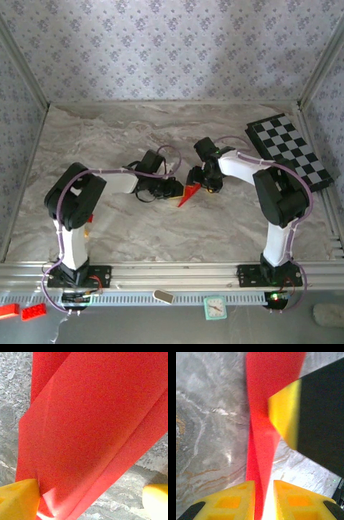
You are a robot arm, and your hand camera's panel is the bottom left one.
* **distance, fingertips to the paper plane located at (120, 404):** 49 mm
